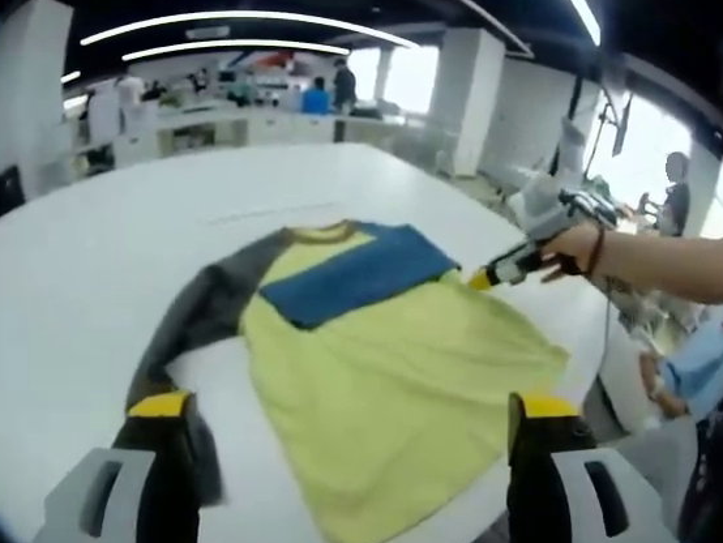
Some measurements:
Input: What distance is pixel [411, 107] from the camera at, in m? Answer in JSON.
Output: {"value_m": 5.05}
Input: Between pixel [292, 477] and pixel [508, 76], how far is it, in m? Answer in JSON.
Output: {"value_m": 5.88}
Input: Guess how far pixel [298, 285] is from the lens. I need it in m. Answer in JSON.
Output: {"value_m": 0.34}
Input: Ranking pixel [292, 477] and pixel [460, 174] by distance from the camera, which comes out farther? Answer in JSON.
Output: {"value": "pixel [460, 174]"}
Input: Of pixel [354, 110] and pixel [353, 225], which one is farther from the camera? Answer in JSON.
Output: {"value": "pixel [354, 110]"}
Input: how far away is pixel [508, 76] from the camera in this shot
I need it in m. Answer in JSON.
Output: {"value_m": 3.67}
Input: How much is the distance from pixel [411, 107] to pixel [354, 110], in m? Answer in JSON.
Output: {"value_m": 3.32}
